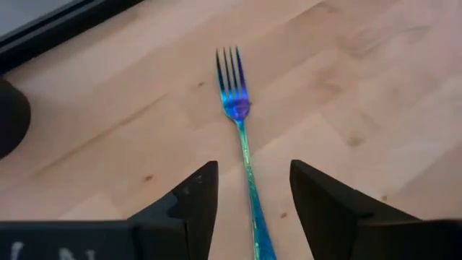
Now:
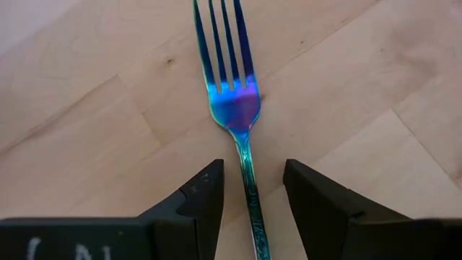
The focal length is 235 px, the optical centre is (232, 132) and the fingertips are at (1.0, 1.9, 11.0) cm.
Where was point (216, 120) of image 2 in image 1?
[226, 113]
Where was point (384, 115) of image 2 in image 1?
[314, 114]
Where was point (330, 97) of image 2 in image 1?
[287, 104]
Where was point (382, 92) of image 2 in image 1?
[313, 101]
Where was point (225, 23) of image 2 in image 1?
[232, 65]
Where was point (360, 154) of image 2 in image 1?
[301, 134]
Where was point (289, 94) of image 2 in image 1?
[266, 102]
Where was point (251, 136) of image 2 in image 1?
[245, 123]
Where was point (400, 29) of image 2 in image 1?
[322, 70]
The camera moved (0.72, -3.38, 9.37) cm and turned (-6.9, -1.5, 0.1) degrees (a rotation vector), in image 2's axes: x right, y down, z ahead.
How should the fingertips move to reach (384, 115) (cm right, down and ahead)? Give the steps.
Match in image 1: (314, 114)
Lens distortion: small
Corrected for the turn = (314, 114) rotated by (6.9, 1.5, -0.1) degrees = (322, 85)
Parallax in x = 322 − 384 = -62 px
Pixels from centre = 322 − 232 = 90 px
Depth = (focal length × move right − pixels from centre × move ahead) / parallax = (235 × 0.72 − 90 × 9.37) / (-62) = (169.2 − 843.3) / (-62) = -674.1 / (-62) = 10.9 cm
Right of the camera = (x − centre x) × depth / focal length = (384 − 232) × 10.9 / 235 = 7.1 cm
Down from the camera = (y − centre y) × depth / focal length = (115 − 132) × 10.9 / 235 = -0.8 cm
Offset = (right, down, depth) − fingertips = (7.1, -0.8, 10.9) − (1.0, 1.9, 11.0) = (6.1, -2.7, -0.1) cm
Between the fingers? no
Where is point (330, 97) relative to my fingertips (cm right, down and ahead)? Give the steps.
Match in image 1: (287, 104)
Lens distortion: small
Corrected for the turn = (287, 104) rotated by (6.9, 1.5, -0.1) degrees = (295, 74)
Parallax in x = 295 − 330 = -35 px
Pixels from centre = 295 − 232 = 63 px
Depth = (focal length × move right − pixels from centre × move ahead) / parallax = (235 × 0.72 − 63 × 9.37) / (-35) = (169.2 − 590.31) / (-35) = -421.11 / (-35) = 12.0 cm
Right of the camera = (x − centre x) × depth / focal length = (330 − 232) × 12.0 / 235 = 5.0 cm
Down from the camera = (y − centre y) × depth / focal length = (97 − 132) × 12.0 / 235 = -1.8 cm
Offset = (right, down, depth) − fingertips = (5.0, -1.8, 12.0) − (1.0, 1.9, 11.0) = (4.0, -3.7, 1.0) cm
Between the fingers? no
